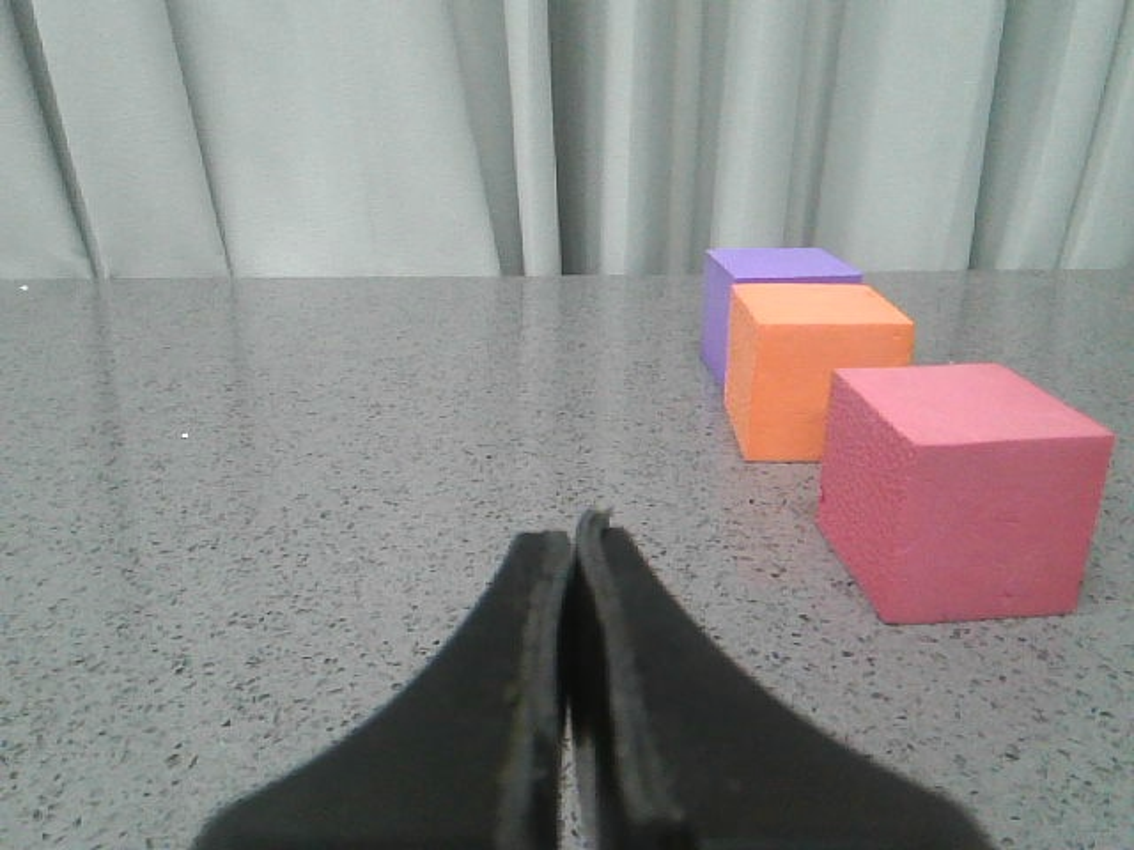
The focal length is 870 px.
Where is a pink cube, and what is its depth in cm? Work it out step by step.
Pixel: (963, 477)
Edge pixels: (821, 494), (1101, 494)
Span in pixels = 1101 - 821 = 280 px
True span ≈ 8.2 cm
Depth = focal length × true span / span in pixels = 870 × 8.2 / 280 = 25.5 cm
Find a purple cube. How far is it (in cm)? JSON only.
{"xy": [730, 266], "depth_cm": 42.4}
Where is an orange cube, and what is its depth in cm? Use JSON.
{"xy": [792, 332], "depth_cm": 33.6}
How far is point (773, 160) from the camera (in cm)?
63.1
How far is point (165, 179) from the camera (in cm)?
60.2
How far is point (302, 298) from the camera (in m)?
0.58
